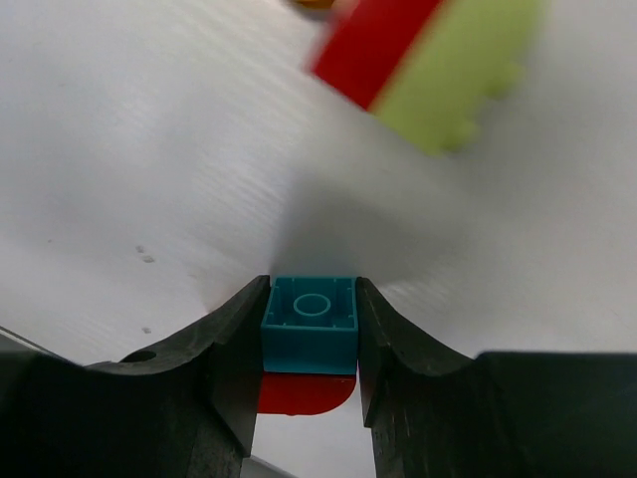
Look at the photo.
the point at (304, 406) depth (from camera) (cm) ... 13.4
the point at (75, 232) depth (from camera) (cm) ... 15.6
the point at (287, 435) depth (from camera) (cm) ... 19.4
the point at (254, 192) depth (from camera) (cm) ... 13.9
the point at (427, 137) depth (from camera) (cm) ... 9.4
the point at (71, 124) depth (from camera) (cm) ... 13.6
